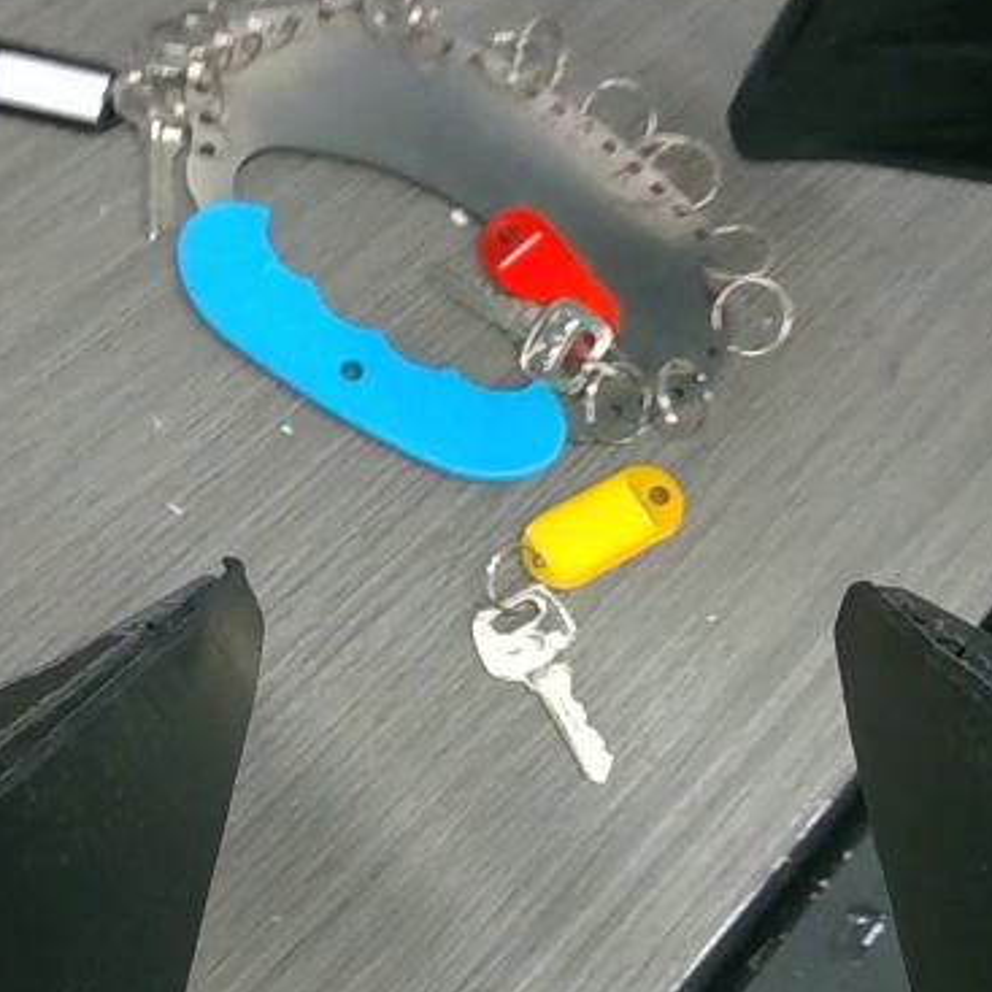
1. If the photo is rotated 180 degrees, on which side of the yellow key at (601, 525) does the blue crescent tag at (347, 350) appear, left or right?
Right
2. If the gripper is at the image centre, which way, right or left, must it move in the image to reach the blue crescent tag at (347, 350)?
Left
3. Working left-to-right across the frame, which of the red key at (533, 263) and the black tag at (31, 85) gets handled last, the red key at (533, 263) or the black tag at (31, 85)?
The red key
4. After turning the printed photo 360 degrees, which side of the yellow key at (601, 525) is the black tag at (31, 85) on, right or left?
Left
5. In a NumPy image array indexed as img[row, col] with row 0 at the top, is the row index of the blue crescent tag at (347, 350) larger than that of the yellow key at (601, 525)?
No
